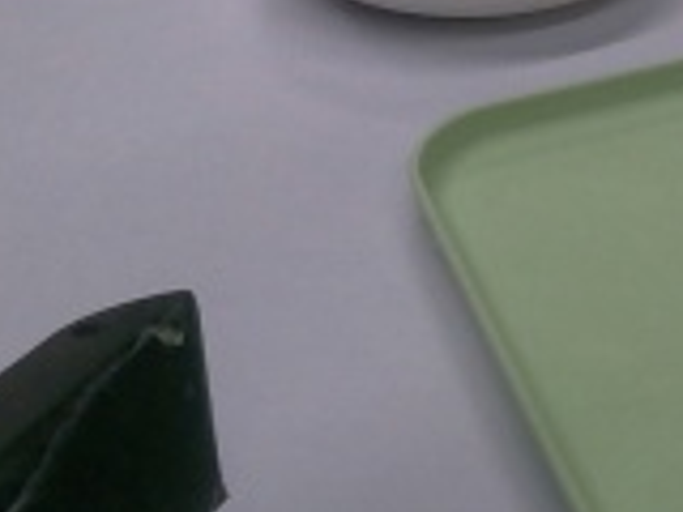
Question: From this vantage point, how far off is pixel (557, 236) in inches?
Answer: 10.2 in

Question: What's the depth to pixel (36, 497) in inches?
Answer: 2.7 in

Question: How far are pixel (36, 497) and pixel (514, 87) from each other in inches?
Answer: 11.2 in

